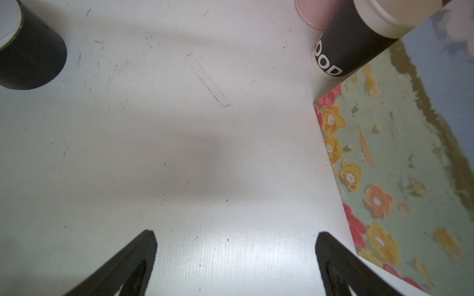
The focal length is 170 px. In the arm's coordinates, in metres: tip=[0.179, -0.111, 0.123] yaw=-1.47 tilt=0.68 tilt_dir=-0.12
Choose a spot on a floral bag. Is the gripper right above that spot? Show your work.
Floral bag: pixel (397, 166)
Going straight down, the gripper lands at: (218, 210)
Error right in the picture ≈ 0.161 m
Error up in the picture ≈ 0.044 m
Picture right, in the arm's axes = (cos(yaw), sin(yaw)) = (cos(-1.47), sin(-1.47)) = (0.101, -0.995)
Picture up, in the arm's axes = (-sin(yaw), cos(yaw)) = (0.995, 0.101)
Move = error right × picture right + error up × picture up = 0.161 × (0.101, -0.995) + 0.044 × (0.995, 0.101) = (0.060, -0.156) m
Target = tip + move = (0.179, -0.111) + (0.060, -0.156) = (0.239, -0.267) m
Length of the move = √(0.060² + (-0.156)²) = 0.167 m
Lined up (within 0.02 m)? 0.167 ≥ 0.02, so no
